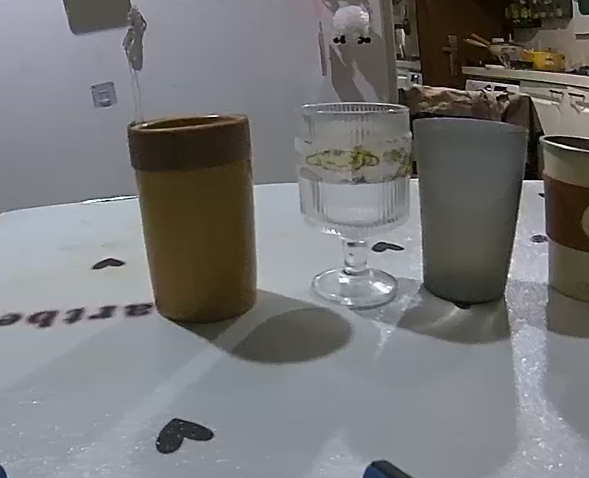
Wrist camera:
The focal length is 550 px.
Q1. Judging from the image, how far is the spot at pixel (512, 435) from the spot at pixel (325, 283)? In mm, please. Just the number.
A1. 179

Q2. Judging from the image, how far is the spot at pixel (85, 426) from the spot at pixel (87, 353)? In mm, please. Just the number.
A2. 73

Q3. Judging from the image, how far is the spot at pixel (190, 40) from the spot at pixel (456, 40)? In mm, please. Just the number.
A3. 2467

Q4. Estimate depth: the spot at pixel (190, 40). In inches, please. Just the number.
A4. 44.9

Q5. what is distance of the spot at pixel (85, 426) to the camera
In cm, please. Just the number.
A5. 22.0

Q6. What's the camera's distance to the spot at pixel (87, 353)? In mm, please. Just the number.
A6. 285

